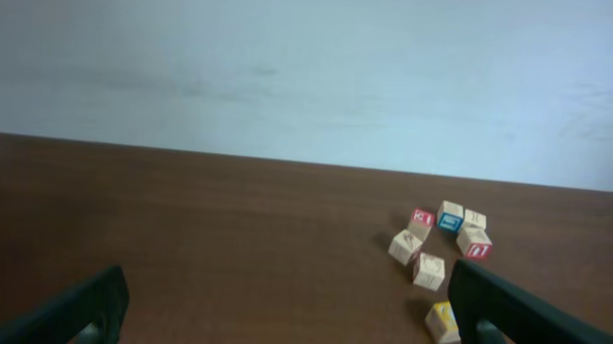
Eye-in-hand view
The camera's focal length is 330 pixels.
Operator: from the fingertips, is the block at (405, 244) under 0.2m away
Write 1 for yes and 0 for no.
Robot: 0
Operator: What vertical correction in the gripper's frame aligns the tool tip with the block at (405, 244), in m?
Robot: down: 0.220m
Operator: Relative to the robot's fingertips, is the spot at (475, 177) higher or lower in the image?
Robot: higher
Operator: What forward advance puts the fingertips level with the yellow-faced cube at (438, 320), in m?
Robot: 0.176m
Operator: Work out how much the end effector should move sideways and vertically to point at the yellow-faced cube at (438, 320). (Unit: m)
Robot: right: 0.164m and down: 0.242m
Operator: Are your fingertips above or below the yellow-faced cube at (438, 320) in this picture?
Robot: above
